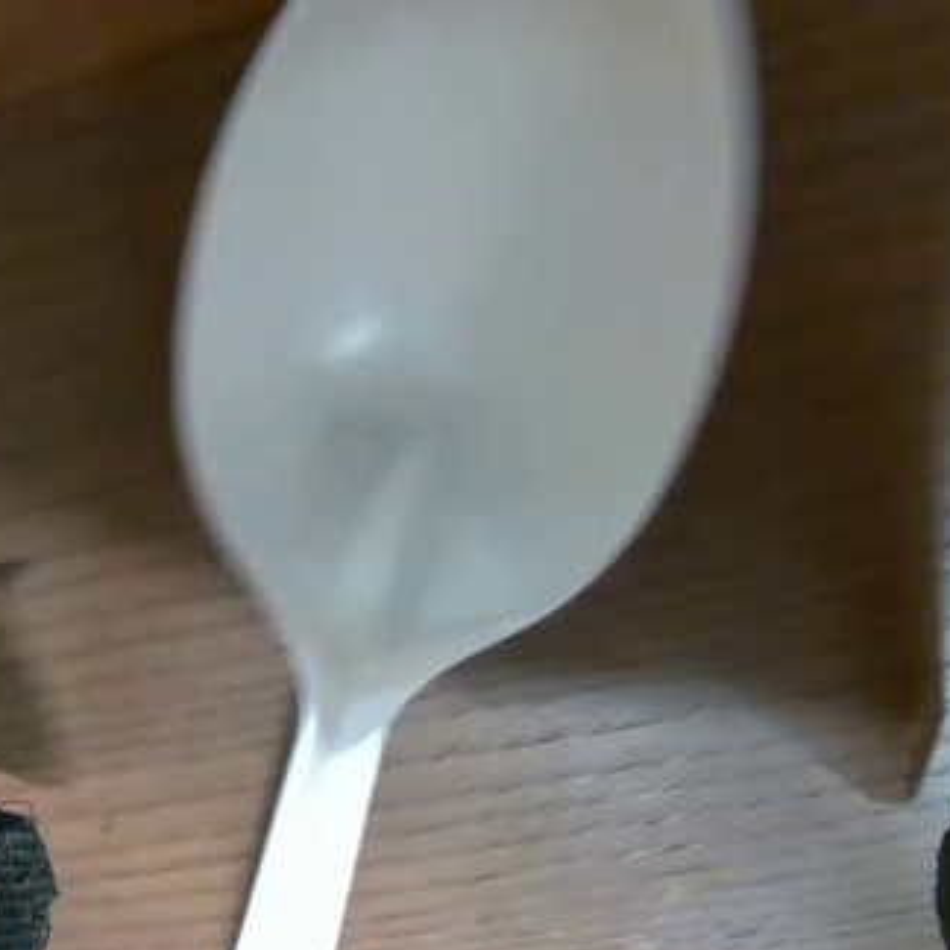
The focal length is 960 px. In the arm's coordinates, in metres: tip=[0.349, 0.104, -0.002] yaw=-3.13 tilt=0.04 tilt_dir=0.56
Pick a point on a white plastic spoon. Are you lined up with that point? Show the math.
White plastic spoon: pixel (479, 203)
Spot straight below the gripper: (476, 795)
Gap right in the image ≈ 0.001 m
Gap up in the image ≈ 0.063 m
Image right, in the arm's axes = (cos(yaw), sin(yaw)) = (cos(-3.13), sin(-3.13)) = (-1.000, -0.012)
Image up, in the arm's axes = (-sin(yaw), cos(yaw)) = (0.012, -1.000)
Move = gap right × image right + gap up × image up = 0.001 × (-1.000, -0.012) + 0.063 × (0.012, -1.000) = (0.000, -0.063) m
New position = tip + move = (0.349, 0.104) + (0.000, -0.063) = (0.349, 0.041) m
Distance to move = √(0.000² + (-0.063)²) = 0.063 m
Lined up (within 0.02 m)? 0.063 ≥ 0.02, so no
